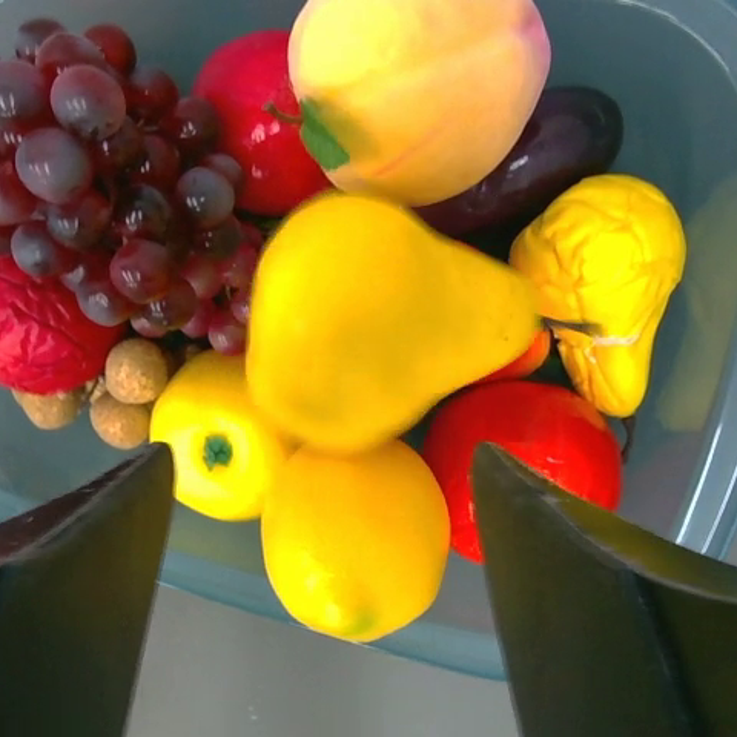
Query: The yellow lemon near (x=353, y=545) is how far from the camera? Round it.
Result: 19 cm
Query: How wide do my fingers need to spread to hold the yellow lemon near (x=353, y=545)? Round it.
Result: 6 cm
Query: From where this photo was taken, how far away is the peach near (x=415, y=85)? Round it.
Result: 17 cm
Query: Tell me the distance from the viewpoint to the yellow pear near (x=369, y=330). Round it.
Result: 17 cm
